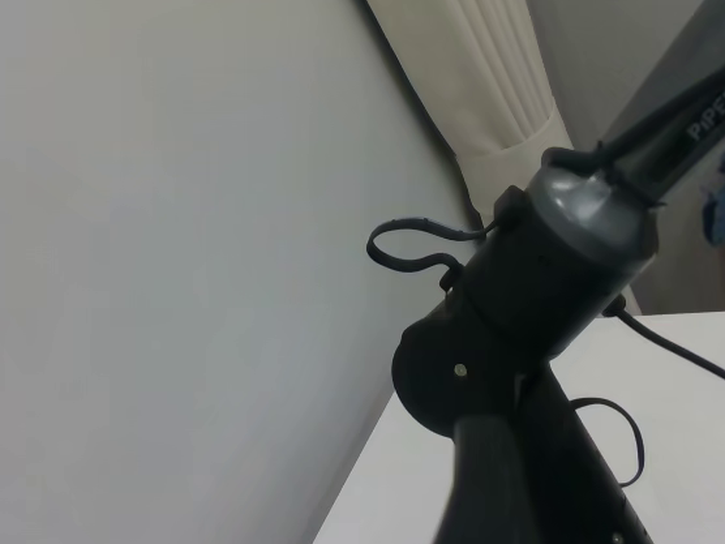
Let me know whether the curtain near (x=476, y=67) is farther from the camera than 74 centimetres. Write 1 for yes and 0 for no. 1
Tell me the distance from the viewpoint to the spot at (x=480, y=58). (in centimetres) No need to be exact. 95 centimetres
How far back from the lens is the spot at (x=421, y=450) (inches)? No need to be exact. 31 inches
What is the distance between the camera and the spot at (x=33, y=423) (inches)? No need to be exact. 23 inches
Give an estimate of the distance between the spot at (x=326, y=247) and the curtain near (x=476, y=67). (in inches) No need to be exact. 11 inches
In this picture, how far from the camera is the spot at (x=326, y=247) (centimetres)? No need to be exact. 87 centimetres
